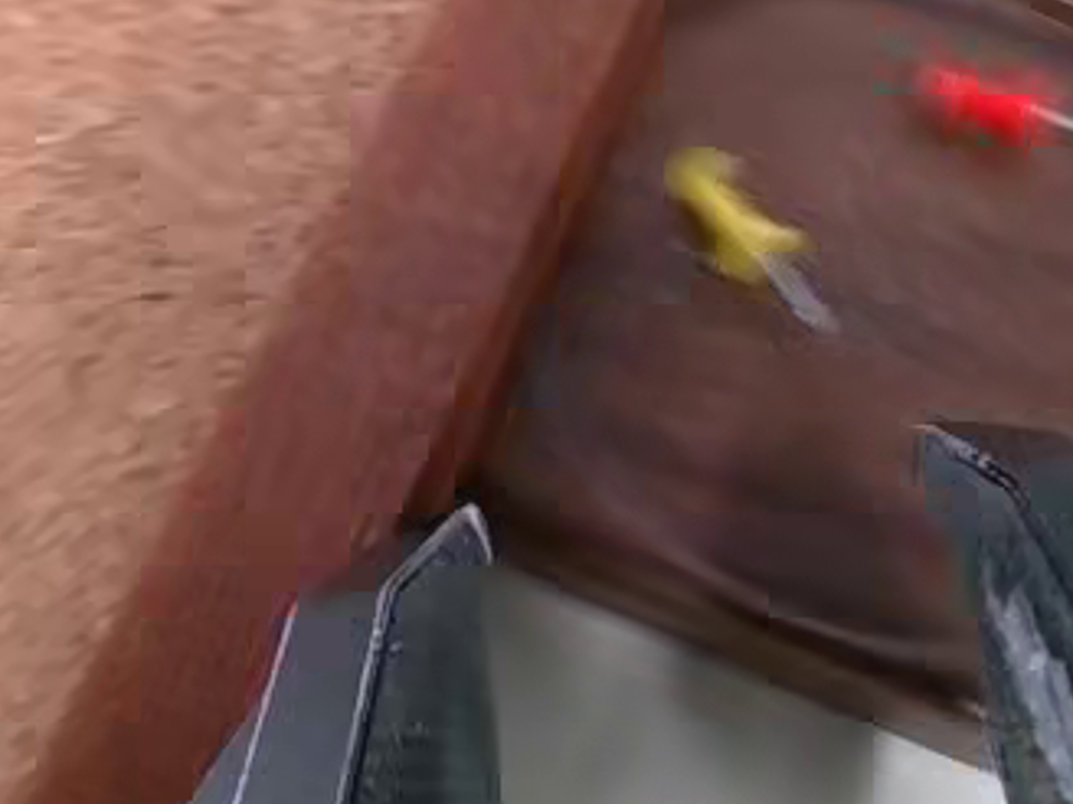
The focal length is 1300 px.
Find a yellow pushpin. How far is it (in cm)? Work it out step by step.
Position in the image: (750, 250)
Opposite edges: (672, 157), (831, 331)
Span in pixels = √((831 - 672)² + (331 - 157)²) = 236 px
Physical span ≈ 2.6 cm
Depth = focal length × physical span / span in pixels = 1300 × 2.6 / 236 = 14.3 cm
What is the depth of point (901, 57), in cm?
15.2
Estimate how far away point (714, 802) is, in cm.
12.5
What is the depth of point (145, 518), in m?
0.10
